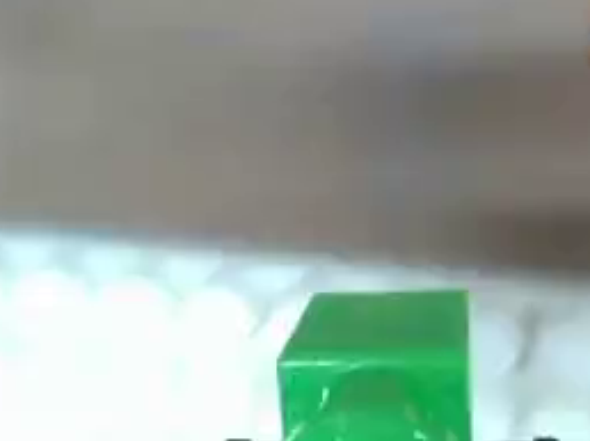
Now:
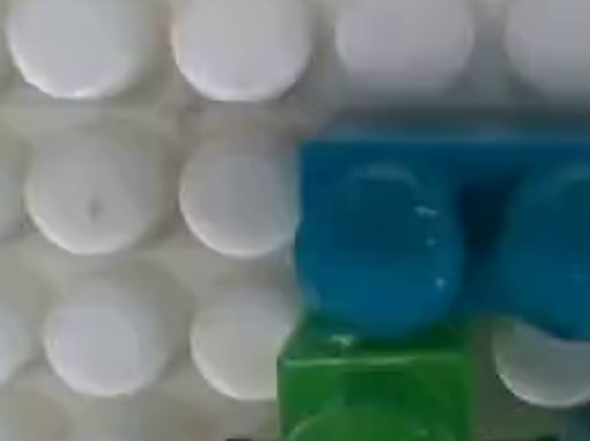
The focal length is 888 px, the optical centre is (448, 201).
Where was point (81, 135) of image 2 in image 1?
out of view
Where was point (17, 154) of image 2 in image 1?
out of view
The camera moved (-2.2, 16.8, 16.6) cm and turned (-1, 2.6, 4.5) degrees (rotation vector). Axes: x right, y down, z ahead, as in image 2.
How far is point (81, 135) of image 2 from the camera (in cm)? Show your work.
Match in image 1: out of view, so can't triangulate
Estimated depth ≈ 17.5 cm
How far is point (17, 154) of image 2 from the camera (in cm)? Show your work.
Match in image 1: out of view, so can't triangulate
Estimated depth ≈ 18.0 cm
